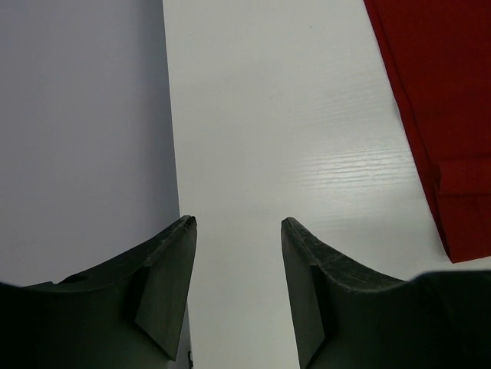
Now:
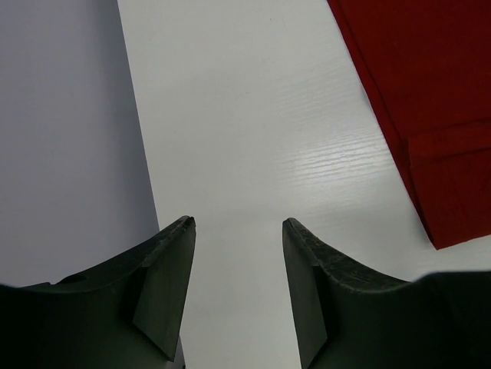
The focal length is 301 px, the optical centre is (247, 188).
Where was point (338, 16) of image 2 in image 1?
[378, 30]
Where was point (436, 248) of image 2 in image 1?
[452, 261]
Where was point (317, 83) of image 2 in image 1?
[350, 92]
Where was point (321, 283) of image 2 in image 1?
on the gripper
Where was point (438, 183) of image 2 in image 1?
[460, 199]
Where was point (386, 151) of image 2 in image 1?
[411, 163]
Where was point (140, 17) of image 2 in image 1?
[183, 13]
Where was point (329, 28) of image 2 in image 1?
[367, 40]
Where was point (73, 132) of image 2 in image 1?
[105, 116]
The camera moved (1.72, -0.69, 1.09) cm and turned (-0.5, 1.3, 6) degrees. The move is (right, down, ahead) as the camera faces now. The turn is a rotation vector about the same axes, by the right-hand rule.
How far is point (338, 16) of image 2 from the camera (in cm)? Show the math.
In image 1: (378, 30)
Lens distortion: small
Corrected for the turn = (378, 30) rotated by (0.5, -1.3, -6) degrees = (353, 16)
Shift in x = 353 - 338 = 15 px
Pixels from centre = 353 - 247 = 106 px
Depth = (focal length * move right - pixels from centre * move ahead) / shift = (301 * 1.72 - 106 * 1.09) / 15 = (517.72 - 115.54) / 15 = 402.18 / 15 = 26.8 cm
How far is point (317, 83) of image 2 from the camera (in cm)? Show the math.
In image 1: (350, 92)
Lens distortion: small
Corrected for the turn = (350, 92) rotated by (0.5, -1.3, -6) degrees = (332, 80)
Shift in x = 332 - 317 = 15 px
Pixels from centre = 332 - 247 = 85 px
Depth = (focal length * move right - pixels from centre * move ahead) / shift = (301 * 1.72 - 85 * 1.09) / 15 = (517.72 - 92.65) / 15 = 425.07 / 15 = 28.3 cm
